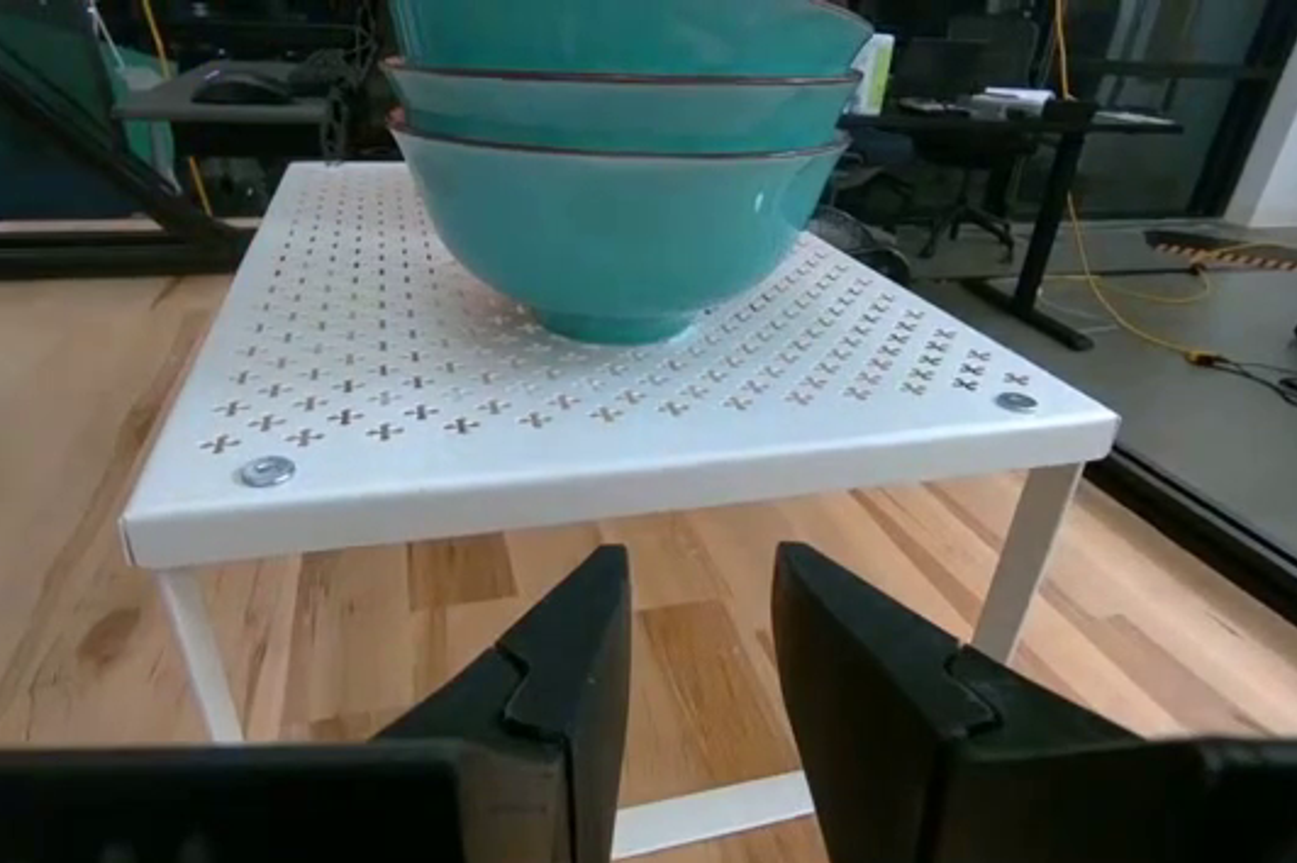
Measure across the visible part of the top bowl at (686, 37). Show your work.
Real span ≈ 10.4 cm
Edges: (398, 37), (866, 37)
Apparent span = 866 - 398 = 468 px
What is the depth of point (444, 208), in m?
0.186
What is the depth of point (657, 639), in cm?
31.1
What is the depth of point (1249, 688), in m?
0.300
